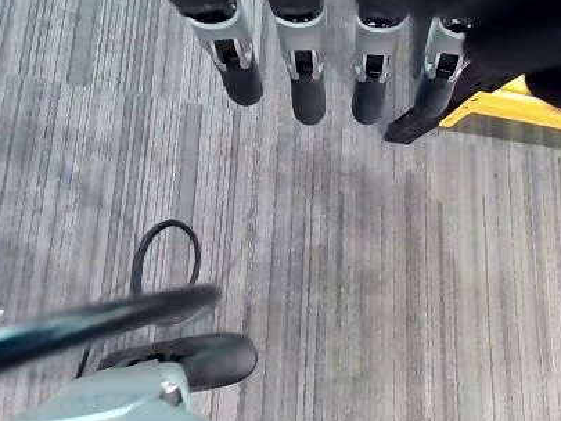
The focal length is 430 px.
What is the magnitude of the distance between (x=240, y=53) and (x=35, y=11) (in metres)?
0.621

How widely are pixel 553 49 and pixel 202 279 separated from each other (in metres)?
0.582

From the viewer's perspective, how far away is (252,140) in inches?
26.02

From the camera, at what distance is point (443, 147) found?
28.84 inches

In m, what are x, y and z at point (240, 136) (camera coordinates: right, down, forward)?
(-0.058, -0.111, 0.657)

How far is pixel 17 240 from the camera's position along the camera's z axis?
1.897 feet

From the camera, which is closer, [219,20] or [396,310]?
[219,20]

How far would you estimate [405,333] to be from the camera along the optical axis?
66.5 centimetres

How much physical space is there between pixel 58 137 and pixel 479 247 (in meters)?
0.661

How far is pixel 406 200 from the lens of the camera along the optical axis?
700mm

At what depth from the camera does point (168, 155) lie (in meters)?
0.632

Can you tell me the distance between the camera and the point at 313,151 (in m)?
0.678

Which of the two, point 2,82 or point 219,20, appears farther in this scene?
point 2,82

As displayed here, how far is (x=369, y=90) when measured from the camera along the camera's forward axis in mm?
179

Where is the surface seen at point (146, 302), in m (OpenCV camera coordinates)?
(-0.079, 0.055, 0.274)

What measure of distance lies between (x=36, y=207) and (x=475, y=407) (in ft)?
2.289

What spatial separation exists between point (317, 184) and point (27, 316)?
1.338 ft

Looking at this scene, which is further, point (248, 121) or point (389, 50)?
point (248, 121)

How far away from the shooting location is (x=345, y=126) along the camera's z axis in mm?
698

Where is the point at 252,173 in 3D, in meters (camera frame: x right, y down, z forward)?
(-0.039, -0.055, 0.652)

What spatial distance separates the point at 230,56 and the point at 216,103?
53.8 centimetres
